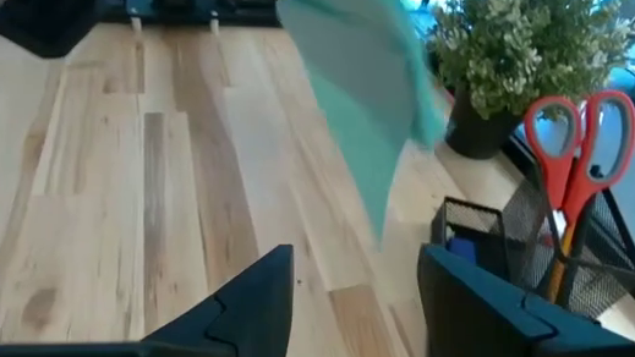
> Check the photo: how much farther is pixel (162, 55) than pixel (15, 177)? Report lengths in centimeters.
18.4
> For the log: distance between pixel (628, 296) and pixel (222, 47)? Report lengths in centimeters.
54.8
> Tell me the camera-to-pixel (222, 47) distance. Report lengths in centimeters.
56.0
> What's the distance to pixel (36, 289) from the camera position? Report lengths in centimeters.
26.9
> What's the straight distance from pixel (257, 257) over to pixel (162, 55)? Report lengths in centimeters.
33.8
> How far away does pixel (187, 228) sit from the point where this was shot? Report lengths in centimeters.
32.6
